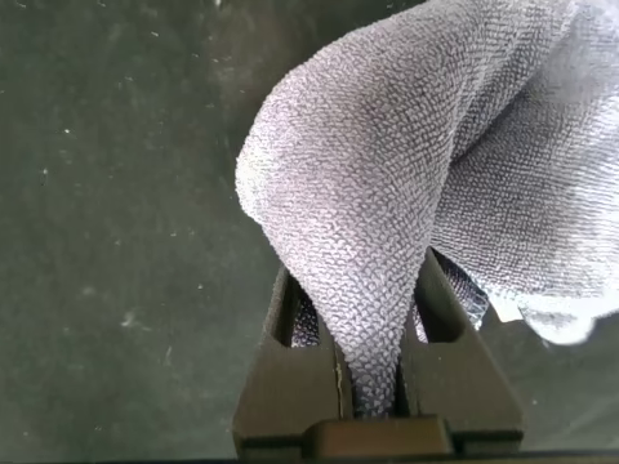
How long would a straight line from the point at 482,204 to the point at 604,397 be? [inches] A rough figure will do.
~8 inches

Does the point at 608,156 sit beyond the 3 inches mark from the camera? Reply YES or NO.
YES

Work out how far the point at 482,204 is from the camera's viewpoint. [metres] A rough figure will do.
~0.11 metres

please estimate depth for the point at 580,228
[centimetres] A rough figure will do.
~11 centimetres

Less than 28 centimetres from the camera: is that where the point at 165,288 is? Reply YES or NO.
YES

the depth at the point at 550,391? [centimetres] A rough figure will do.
~22 centimetres

